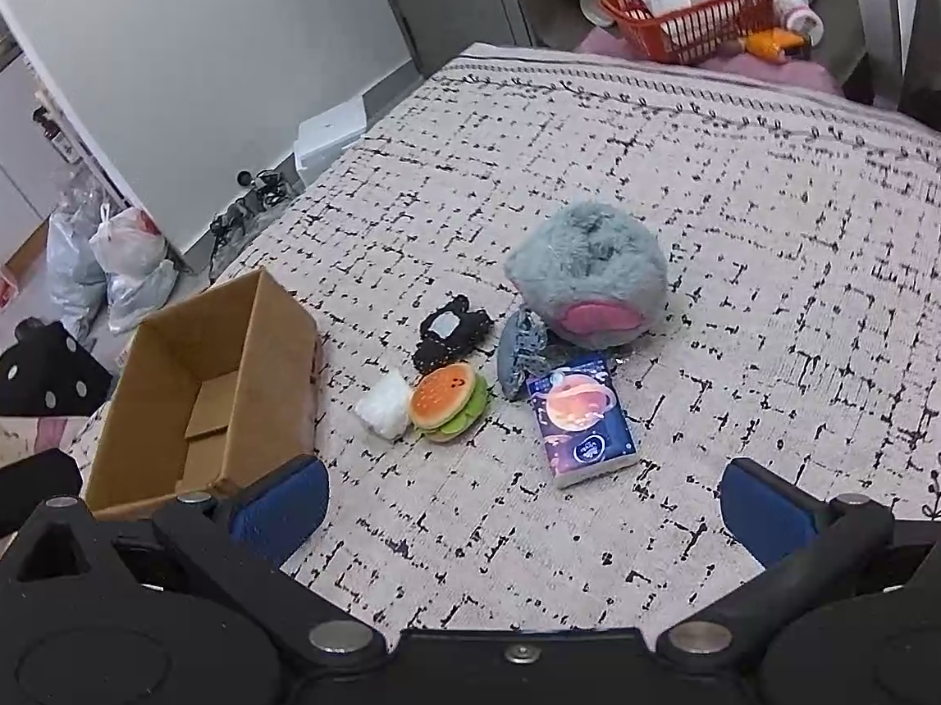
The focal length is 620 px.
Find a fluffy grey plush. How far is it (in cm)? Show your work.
Location: (593, 270)
Edge pixels: (545, 223), (646, 329)
Size in the image = sqrt((646 - 545)**2 + (329 - 223)**2) = 146 px
True size ~ 9.0 cm
Depth = focal length * true size / size in the image = 620 * 9.0 / 146 = 38.2 cm
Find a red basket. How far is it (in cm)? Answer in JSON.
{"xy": [684, 37], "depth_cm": 62.4}
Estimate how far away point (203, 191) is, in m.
1.412
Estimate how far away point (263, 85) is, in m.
1.426
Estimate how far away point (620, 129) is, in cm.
56.9
